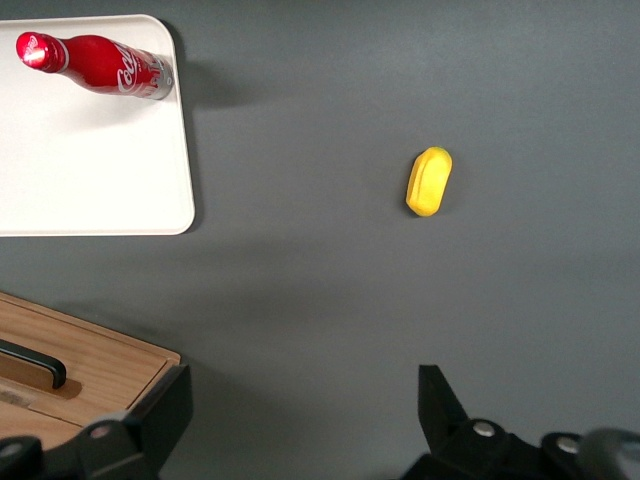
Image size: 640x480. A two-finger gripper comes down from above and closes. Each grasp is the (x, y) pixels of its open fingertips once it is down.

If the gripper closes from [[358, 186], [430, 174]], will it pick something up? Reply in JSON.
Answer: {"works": false, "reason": "finger_hits_object"}

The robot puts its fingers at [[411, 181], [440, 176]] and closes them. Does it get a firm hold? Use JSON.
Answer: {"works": false, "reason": "too_narrow"}

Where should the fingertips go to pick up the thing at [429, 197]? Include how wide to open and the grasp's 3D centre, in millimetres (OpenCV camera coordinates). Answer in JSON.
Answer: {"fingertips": [[402, 174], [447, 186]], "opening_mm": 58, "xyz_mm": [123, -74, 472]}

